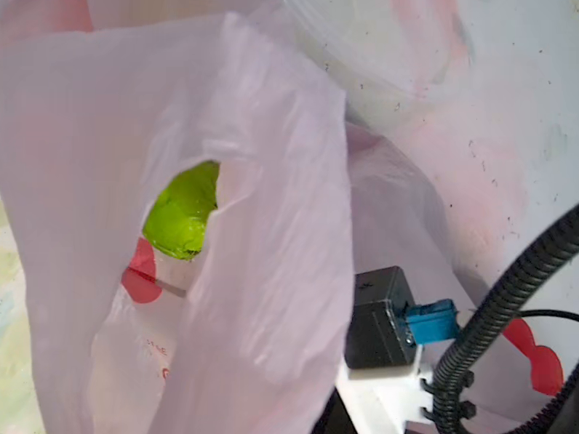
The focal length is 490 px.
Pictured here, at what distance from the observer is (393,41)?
1.768 ft

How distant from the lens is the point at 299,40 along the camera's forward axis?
464 millimetres

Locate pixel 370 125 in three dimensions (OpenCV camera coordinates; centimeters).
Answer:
(6.4, -7.3, 51.9)

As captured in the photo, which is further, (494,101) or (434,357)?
(494,101)

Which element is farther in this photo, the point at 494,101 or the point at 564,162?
the point at 564,162

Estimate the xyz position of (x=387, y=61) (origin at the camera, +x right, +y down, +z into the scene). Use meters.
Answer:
(0.077, -0.127, 0.534)

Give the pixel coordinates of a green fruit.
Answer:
[184,213]

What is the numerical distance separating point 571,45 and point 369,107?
12.17 inches

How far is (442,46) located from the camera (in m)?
0.581

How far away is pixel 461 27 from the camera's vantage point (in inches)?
23.56

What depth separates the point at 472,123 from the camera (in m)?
0.613

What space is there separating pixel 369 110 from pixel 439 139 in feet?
0.319

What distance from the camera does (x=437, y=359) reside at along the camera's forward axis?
21.2 centimetres

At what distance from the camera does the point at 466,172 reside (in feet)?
1.996

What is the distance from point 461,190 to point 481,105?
0.274ft

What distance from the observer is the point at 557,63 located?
2.302 ft

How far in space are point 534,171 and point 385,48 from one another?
0.836 feet
